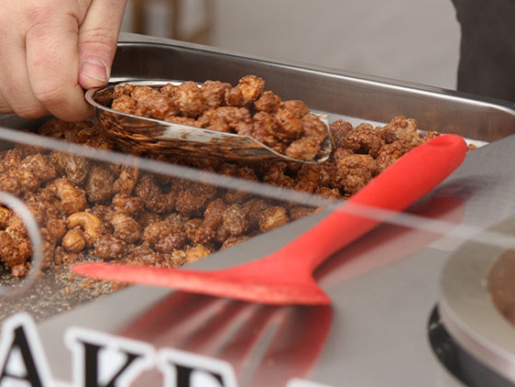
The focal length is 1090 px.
[request] Which is more close to camera, the red silicone spatula or the metal scoop?
[reply] red silicone spatula
